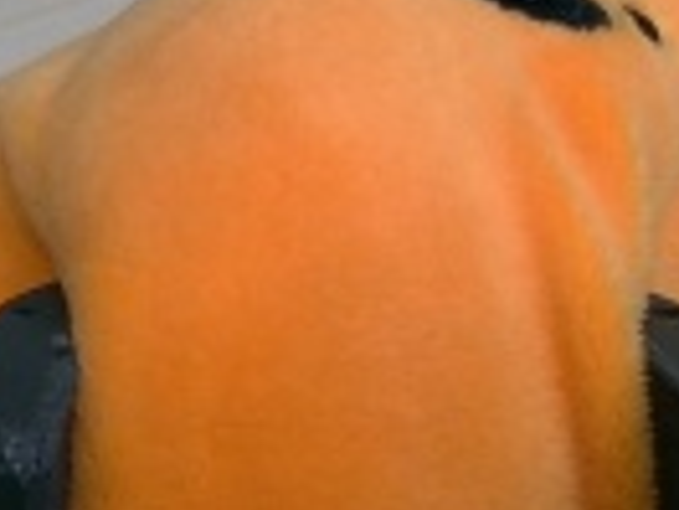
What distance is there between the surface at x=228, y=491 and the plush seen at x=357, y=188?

2.3 centimeters

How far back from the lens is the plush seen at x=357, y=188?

8.1 centimeters

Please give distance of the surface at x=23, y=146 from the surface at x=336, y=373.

3.8 centimeters

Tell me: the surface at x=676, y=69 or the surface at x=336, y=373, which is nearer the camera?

the surface at x=336, y=373

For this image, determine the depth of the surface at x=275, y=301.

8.0 centimeters

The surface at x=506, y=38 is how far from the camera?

9.0 centimeters

